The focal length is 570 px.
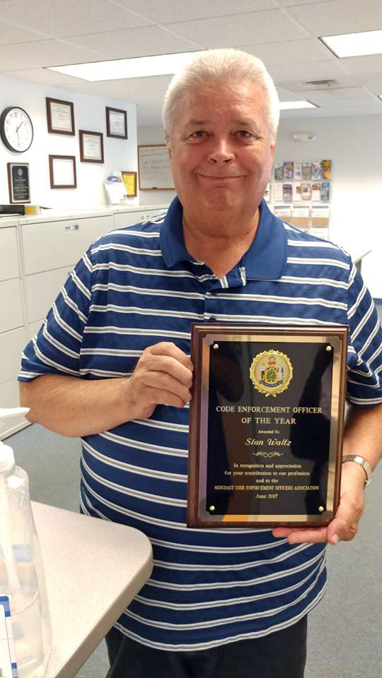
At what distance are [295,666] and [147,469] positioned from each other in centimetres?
53

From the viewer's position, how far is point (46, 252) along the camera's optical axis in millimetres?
3959

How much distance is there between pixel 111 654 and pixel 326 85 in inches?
206

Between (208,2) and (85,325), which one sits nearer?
(85,325)

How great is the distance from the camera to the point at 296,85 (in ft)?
17.2

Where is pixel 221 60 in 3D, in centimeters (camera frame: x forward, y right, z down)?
(103, 5, -50)

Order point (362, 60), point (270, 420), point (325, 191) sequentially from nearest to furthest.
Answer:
1. point (270, 420)
2. point (362, 60)
3. point (325, 191)

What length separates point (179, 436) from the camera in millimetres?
1028

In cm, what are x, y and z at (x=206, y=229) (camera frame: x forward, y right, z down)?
(110, 3, -21)

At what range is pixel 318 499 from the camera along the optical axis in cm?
91

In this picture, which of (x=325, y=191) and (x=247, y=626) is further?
(x=325, y=191)

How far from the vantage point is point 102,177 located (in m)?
5.72

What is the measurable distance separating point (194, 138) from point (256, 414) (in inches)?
20.6

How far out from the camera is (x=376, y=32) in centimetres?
356

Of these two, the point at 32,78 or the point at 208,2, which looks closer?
the point at 208,2

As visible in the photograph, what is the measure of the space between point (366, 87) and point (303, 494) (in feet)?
17.9

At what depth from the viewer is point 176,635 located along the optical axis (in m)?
1.06

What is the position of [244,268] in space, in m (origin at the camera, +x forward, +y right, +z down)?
(1.08, 0.10, -0.13)

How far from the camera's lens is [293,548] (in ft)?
3.58

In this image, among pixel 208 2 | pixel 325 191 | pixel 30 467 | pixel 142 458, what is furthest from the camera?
pixel 325 191

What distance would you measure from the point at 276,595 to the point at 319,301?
0.55 m

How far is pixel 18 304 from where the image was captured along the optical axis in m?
3.81

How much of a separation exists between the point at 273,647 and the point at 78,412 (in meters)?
0.59
